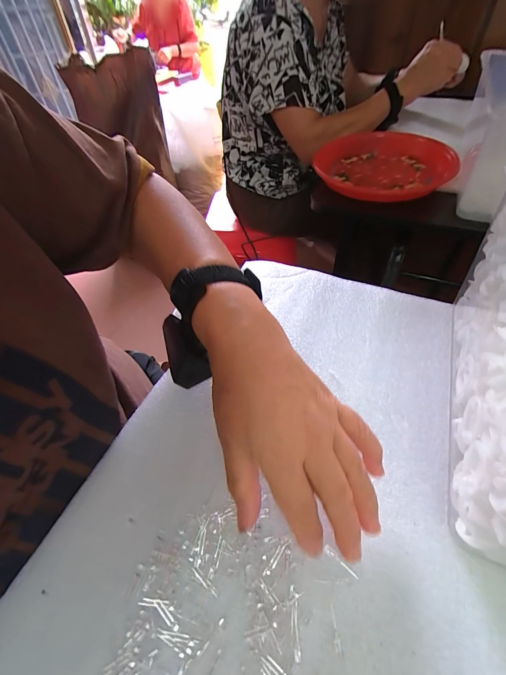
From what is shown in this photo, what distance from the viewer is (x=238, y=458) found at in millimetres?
203

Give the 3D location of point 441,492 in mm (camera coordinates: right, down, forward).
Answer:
(139, 115, 238)

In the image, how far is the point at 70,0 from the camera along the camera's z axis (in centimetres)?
148.7

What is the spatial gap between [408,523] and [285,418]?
0.125 m

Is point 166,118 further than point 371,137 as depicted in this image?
Yes

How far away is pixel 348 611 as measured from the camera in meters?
0.196

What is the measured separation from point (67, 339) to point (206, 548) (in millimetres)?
173

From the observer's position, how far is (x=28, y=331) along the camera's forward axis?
0.203 m

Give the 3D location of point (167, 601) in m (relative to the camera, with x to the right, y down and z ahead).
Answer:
(-0.053, 0.162, 0.198)

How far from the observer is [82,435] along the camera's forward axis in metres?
0.254

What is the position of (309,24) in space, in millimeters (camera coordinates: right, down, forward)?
(105, -588, 605)

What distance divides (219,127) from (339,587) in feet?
5.246

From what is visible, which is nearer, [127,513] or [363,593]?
[363,593]

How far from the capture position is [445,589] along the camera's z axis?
0.669ft

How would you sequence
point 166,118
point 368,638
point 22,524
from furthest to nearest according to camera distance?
point 166,118 > point 22,524 > point 368,638

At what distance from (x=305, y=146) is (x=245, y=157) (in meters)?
0.186

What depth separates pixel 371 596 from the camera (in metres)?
0.201

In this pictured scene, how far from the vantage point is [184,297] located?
24.4 cm

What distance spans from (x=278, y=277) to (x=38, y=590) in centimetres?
34.6

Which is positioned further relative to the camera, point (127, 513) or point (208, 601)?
point (127, 513)

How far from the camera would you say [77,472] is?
0.828 feet

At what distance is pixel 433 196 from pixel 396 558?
546 mm

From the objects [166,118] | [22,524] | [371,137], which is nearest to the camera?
[22,524]
